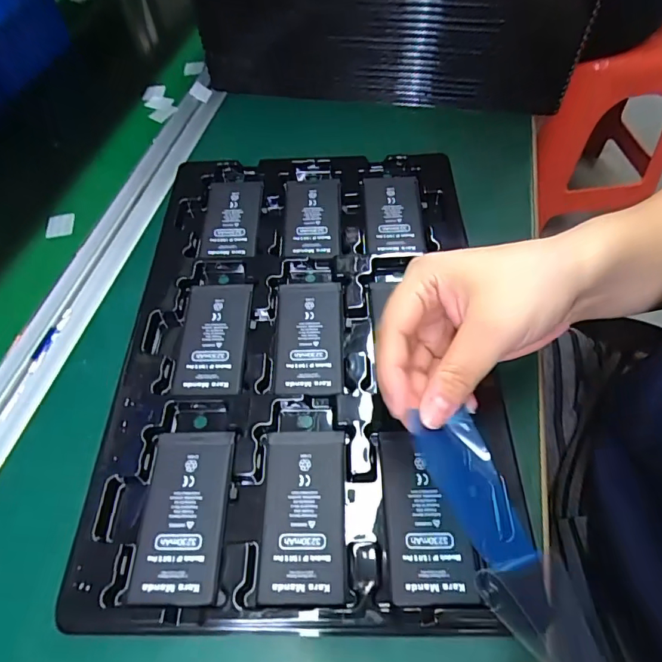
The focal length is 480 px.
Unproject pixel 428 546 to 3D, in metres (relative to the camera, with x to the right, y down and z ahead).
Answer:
(0.048, 0.107, 0.238)

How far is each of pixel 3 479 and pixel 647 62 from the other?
1.22m

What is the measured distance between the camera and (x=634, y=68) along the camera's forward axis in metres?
0.93

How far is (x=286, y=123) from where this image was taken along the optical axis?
49.0 centimetres

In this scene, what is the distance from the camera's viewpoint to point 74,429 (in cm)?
28.5

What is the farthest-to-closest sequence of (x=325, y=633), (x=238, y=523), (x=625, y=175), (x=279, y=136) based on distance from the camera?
(x=625, y=175), (x=279, y=136), (x=238, y=523), (x=325, y=633)

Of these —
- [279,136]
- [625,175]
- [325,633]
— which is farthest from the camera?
[625,175]

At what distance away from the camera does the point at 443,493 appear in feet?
0.83

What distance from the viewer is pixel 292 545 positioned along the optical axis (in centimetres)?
24.1

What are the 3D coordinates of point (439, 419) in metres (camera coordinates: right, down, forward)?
(0.052, 0.042, 0.229)

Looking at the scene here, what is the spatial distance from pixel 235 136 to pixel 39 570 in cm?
43.2

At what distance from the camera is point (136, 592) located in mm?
231

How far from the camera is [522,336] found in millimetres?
225

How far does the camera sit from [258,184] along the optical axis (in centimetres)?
38.7

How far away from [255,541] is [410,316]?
0.14 metres

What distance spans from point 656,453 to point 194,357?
26.1cm

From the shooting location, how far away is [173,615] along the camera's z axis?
22.6 cm

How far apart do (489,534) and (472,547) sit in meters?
0.01

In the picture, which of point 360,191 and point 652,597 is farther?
point 360,191

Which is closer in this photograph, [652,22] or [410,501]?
[410,501]

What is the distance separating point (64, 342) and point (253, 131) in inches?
11.97

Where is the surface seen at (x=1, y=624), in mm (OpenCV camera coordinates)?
(-157, 140, 229)

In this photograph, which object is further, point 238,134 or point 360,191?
point 238,134
